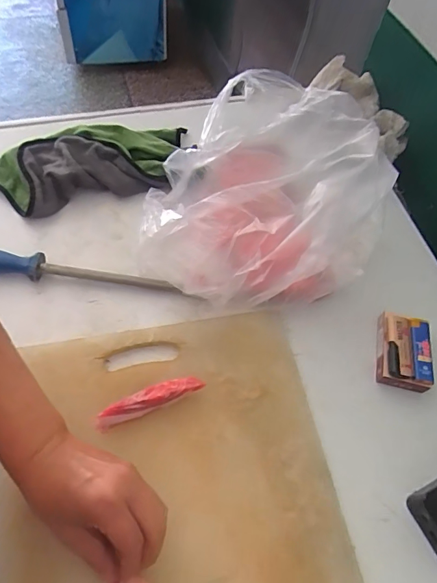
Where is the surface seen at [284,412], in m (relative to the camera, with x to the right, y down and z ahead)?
(0.072, 0.132, 0.484)

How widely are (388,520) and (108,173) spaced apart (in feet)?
1.804

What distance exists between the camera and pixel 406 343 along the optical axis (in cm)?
51.7

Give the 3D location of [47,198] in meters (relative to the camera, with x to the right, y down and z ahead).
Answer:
(-0.234, -0.127, 0.594)

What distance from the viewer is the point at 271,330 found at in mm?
525

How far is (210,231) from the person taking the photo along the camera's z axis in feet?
1.643

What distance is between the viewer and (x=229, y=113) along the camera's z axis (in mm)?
748

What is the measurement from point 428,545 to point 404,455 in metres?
0.085

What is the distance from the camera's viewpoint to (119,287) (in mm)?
555

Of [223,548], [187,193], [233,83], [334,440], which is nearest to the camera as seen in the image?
[223,548]

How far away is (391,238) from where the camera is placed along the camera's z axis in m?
0.658

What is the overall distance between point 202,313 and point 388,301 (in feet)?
0.807

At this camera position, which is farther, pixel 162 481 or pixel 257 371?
pixel 257 371

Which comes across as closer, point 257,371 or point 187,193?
point 257,371

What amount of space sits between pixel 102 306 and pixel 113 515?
260 mm

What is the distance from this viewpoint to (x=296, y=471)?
1.507 feet

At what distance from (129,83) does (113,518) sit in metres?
2.186

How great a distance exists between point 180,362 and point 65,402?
131 mm

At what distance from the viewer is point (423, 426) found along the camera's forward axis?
509mm

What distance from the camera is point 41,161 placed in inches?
24.83

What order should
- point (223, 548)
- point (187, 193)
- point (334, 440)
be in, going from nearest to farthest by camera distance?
1. point (223, 548)
2. point (334, 440)
3. point (187, 193)

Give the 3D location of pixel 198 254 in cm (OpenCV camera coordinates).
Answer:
(-2.4, -4.4, 50.9)

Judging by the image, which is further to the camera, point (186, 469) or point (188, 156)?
point (188, 156)
